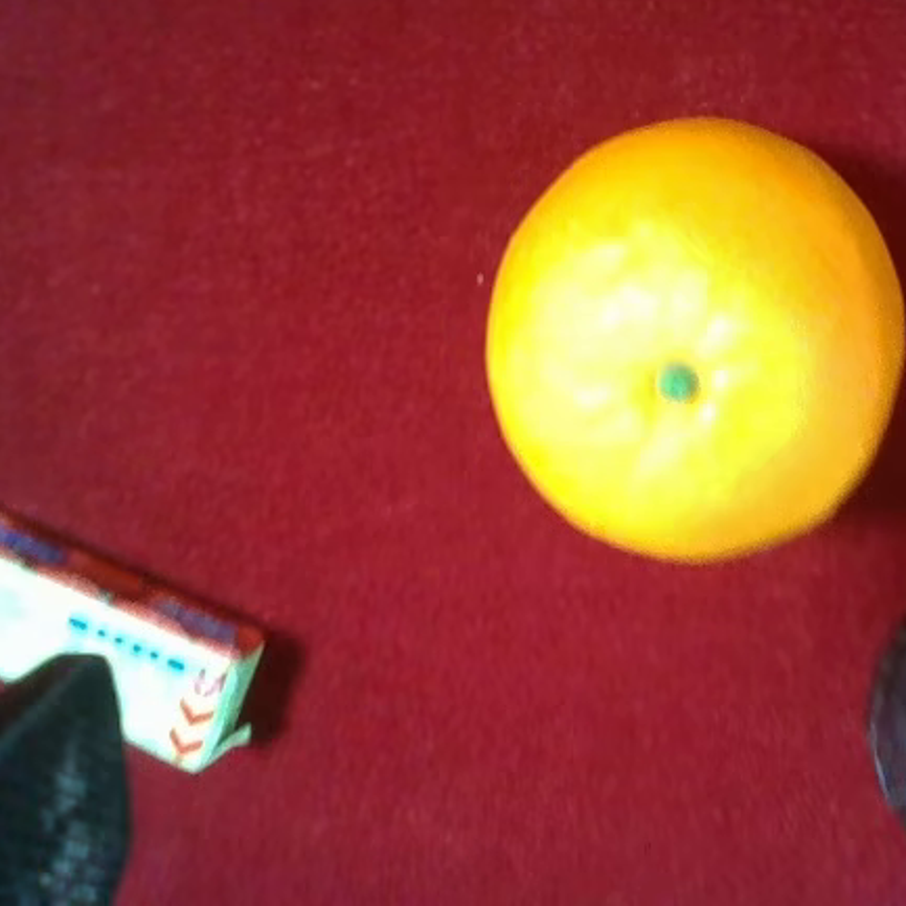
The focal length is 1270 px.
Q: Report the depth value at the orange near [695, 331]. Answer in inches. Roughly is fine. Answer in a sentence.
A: The z-distance from the camera to the orange near [695, 331] is 8 in.
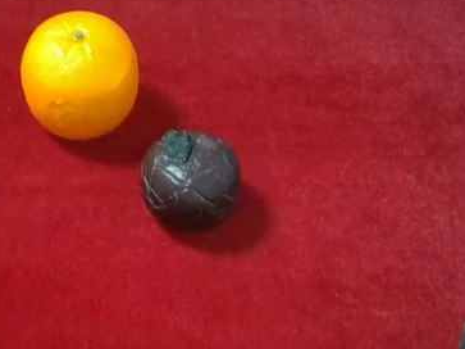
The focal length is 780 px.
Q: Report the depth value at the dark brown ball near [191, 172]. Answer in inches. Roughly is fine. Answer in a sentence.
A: The z-distance from the camera to the dark brown ball near [191, 172] is 17 in.
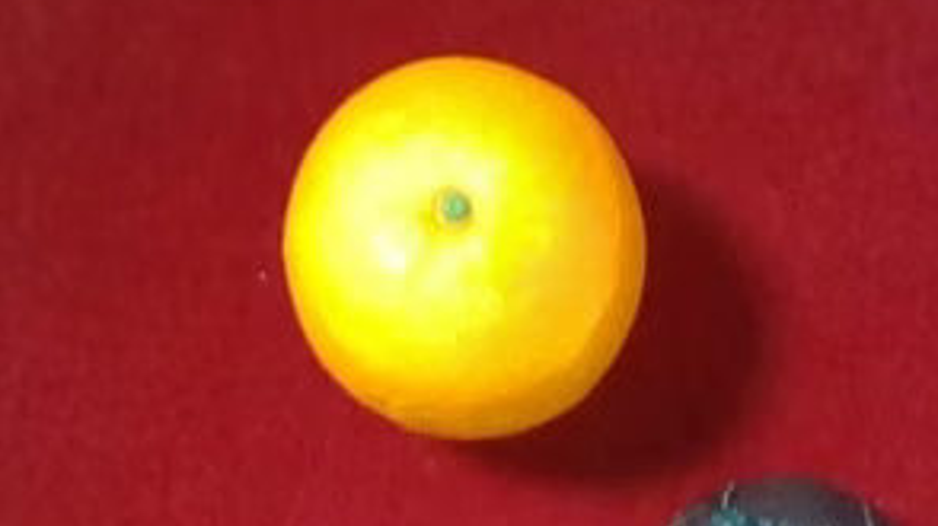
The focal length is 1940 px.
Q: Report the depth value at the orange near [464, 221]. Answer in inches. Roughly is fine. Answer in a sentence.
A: The z-distance from the camera to the orange near [464, 221] is 15 in.
